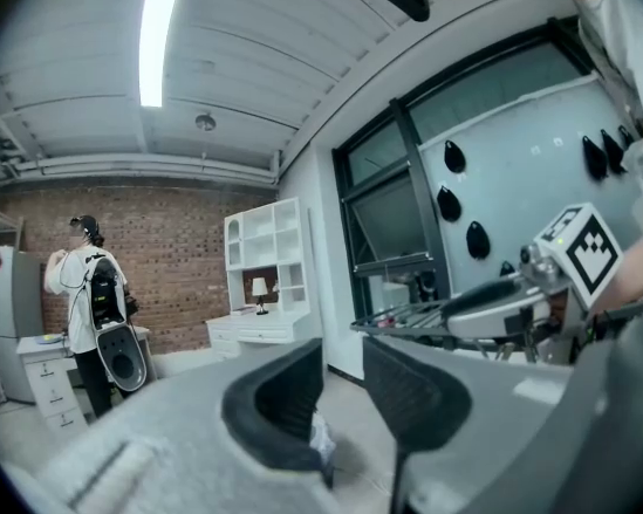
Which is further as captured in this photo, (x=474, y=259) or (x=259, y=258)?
(x=259, y=258)

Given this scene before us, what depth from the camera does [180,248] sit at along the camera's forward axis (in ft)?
6.06

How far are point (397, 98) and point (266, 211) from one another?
5.748 feet

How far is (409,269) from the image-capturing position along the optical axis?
129.2 centimetres

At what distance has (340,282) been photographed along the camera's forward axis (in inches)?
68.21

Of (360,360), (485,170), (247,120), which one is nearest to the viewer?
(485,170)

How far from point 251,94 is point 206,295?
225.4 centimetres

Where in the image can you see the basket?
(321, 438)

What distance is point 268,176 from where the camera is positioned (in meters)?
2.22

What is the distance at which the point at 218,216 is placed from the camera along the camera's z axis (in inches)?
84.67

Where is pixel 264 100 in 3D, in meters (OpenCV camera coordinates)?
(-0.625, -1.590, 1.408)

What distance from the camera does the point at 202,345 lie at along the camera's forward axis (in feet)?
5.93

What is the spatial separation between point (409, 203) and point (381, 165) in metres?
0.54

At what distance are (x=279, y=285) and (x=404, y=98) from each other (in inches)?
84.15

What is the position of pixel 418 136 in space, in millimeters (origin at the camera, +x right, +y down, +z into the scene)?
(842, -1072, 1230)

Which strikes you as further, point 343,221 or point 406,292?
point 343,221

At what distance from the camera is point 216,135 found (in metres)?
1.75

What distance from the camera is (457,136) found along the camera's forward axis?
0.93 meters
